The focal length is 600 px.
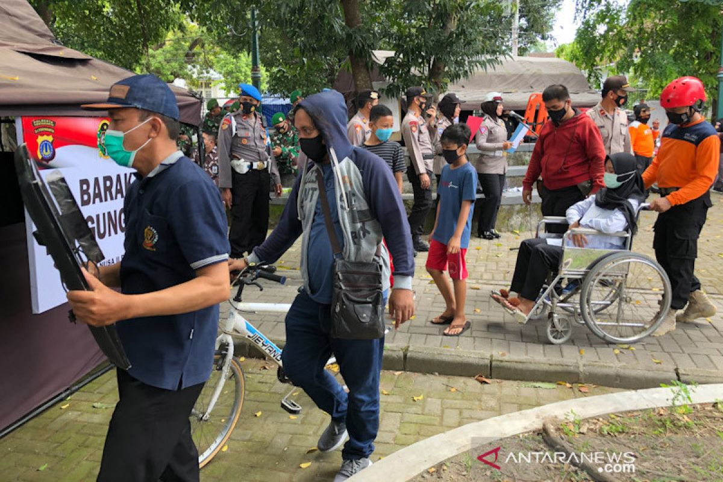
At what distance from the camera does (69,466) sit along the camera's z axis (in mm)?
3330

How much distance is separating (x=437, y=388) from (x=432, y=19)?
22.9 ft

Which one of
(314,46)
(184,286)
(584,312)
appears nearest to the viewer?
(184,286)

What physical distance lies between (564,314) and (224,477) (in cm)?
308

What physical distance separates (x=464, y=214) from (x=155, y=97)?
3.10 m

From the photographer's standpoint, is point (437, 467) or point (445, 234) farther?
point (445, 234)

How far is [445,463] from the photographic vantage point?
2658mm

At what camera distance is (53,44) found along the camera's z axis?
195 inches

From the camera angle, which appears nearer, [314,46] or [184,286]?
[184,286]

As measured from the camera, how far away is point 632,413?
10.2ft

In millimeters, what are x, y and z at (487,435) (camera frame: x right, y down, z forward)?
(600, 923, 2854)

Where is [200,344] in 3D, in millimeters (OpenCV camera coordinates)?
(-598, 385, 2236)

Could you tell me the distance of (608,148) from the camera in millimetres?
7219

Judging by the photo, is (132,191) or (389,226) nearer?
(132,191)

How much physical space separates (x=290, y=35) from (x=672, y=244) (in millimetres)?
6051

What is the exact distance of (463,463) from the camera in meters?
2.67

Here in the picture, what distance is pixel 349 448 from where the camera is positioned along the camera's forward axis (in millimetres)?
3049

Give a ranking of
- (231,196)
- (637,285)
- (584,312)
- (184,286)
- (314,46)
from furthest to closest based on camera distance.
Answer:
1. (314,46)
2. (231,196)
3. (637,285)
4. (584,312)
5. (184,286)

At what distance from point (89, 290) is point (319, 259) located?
3.88 ft

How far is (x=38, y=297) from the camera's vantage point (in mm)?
3725

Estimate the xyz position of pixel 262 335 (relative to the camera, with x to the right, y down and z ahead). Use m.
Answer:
(-0.60, 0.58, 3.66)

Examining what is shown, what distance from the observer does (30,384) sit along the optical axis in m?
3.84

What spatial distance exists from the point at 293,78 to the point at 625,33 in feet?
33.7
